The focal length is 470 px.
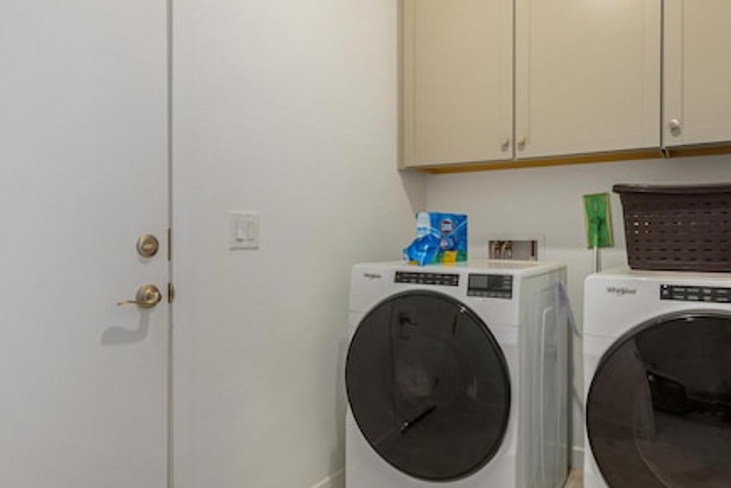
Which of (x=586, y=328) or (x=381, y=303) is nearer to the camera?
(x=586, y=328)

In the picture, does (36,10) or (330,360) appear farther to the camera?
(330,360)

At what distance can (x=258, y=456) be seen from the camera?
1.62 meters

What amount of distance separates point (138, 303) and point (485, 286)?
993 millimetres

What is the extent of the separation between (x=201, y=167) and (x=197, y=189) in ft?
0.22

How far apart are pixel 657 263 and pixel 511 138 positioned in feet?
2.60

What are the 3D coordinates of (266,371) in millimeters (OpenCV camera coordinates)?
(-330, 434, 1647)

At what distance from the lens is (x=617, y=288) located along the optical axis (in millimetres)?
1213

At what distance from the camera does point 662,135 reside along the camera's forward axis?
1.63 m

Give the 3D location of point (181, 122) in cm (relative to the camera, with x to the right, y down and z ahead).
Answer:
(-52, -35, 139)

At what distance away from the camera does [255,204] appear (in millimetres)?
1591

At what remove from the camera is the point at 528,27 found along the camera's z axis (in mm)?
1877

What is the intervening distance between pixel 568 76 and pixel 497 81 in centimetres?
29

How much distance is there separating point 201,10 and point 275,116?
38cm

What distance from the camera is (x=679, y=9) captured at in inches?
61.7

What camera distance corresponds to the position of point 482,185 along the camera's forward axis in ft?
7.72

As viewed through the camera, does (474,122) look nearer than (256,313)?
No

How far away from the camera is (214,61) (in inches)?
57.9

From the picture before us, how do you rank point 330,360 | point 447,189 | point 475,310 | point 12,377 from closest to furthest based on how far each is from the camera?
point 12,377, point 475,310, point 330,360, point 447,189

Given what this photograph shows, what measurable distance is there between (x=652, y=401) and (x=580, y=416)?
1054mm

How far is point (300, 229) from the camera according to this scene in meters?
1.76

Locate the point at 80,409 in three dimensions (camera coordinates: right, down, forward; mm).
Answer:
(-693, 406, 1217)

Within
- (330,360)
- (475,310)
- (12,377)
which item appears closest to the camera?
(12,377)
